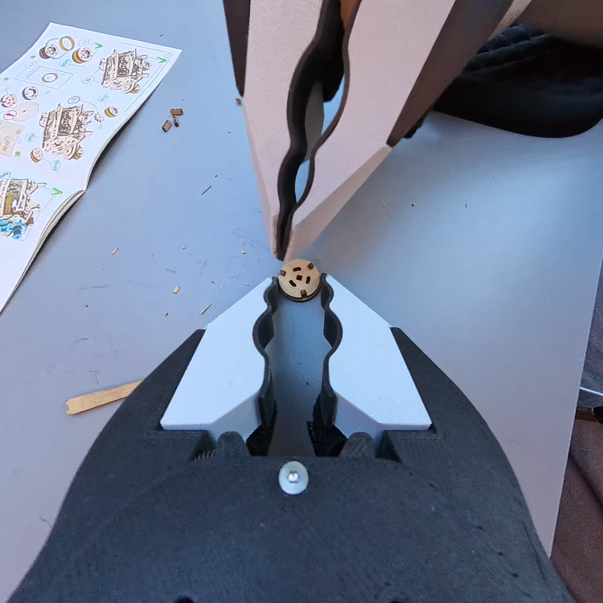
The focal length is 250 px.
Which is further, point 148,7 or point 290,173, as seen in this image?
point 148,7

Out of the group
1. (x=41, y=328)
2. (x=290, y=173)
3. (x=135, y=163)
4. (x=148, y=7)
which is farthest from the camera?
(x=148, y=7)

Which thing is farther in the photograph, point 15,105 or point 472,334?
point 15,105

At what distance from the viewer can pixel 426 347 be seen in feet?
0.464

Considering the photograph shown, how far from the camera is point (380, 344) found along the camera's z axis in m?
0.087

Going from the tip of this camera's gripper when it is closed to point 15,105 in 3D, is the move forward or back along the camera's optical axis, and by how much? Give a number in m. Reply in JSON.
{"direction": "forward", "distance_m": 0.053}

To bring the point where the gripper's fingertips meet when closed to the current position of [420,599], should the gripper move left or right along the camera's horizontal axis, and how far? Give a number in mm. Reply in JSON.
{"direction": "right", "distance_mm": 18}

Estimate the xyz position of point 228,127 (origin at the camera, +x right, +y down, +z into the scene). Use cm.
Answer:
(-5.6, -13.4, 19.5)

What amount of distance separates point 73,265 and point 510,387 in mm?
273

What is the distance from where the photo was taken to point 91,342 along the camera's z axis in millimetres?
153

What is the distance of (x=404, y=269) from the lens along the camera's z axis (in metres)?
0.155

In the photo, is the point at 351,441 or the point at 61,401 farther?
the point at 61,401

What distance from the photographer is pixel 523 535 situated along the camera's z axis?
0.046 m

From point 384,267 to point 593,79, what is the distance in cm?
18.2

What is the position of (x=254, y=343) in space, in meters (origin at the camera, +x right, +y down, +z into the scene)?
(-0.016, 0.015, 0.088)

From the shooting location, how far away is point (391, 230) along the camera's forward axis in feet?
0.533

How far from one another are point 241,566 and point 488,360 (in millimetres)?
148

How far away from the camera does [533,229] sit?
0.157 metres

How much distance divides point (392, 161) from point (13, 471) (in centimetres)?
29.2

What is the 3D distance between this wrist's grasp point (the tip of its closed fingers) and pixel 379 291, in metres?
0.048

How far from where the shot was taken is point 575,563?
0.470 feet

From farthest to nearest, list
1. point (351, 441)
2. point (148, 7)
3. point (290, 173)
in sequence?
1. point (148, 7)
2. point (290, 173)
3. point (351, 441)

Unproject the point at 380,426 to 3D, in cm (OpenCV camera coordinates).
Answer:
(2.0, 3.1, 6.3)

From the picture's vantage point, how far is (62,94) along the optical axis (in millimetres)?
209

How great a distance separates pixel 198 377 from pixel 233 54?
0.111 m

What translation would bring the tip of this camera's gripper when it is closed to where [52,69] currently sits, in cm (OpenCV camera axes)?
(-21.7, -18.9, 6.8)

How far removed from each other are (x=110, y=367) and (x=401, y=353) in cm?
16.0
